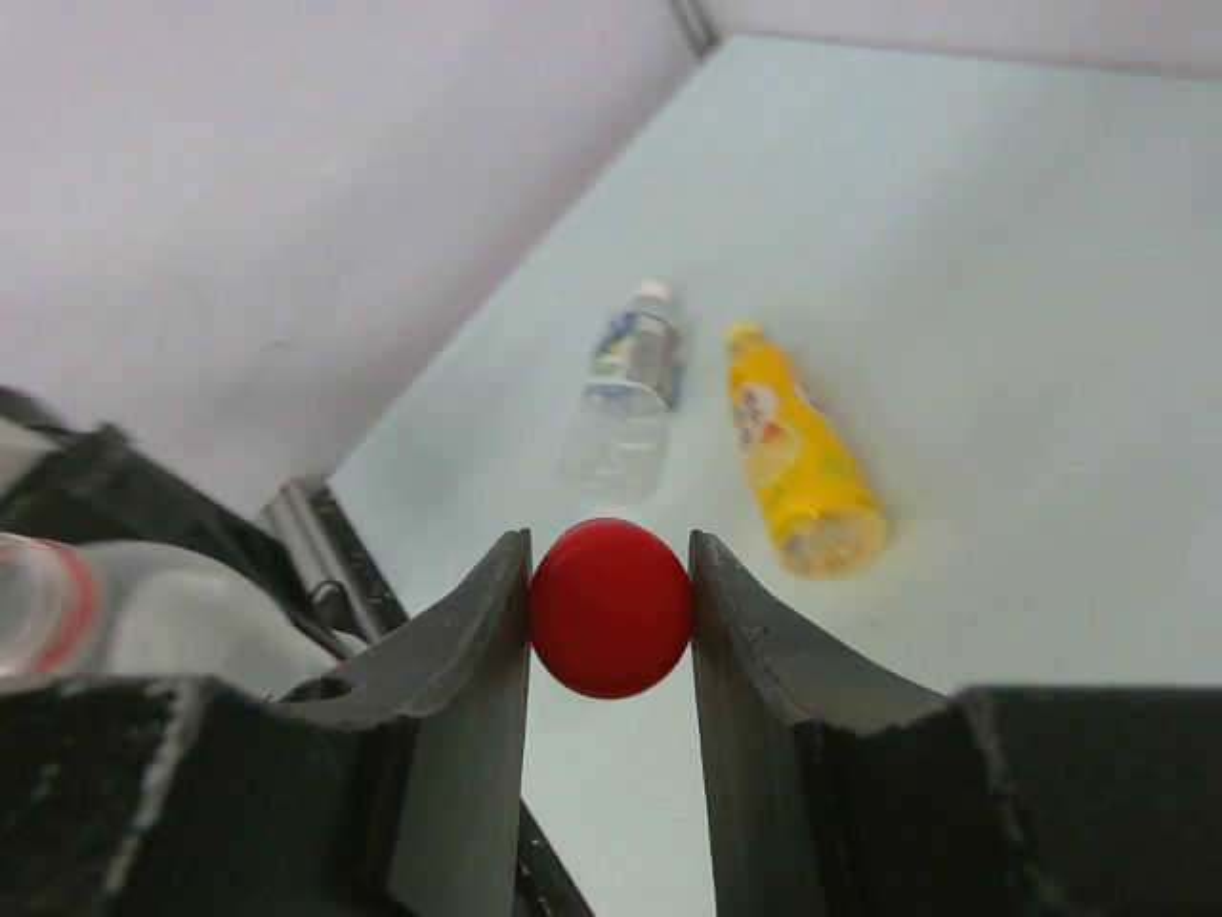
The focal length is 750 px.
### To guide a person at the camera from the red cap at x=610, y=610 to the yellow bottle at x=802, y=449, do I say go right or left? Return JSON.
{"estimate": "right"}

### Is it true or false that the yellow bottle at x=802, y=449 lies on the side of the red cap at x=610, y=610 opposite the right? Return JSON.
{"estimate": "false"}

